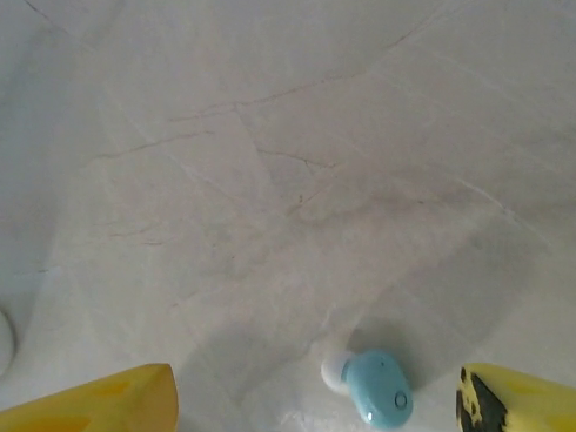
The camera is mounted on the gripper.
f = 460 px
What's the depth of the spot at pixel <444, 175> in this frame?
12.0 cm
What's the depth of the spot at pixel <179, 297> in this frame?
17.2 cm
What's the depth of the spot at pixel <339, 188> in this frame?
13.6 cm
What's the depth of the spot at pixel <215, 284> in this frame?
16.3 cm
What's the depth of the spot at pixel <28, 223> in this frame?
21.6 cm
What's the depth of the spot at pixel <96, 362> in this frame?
20.1 cm
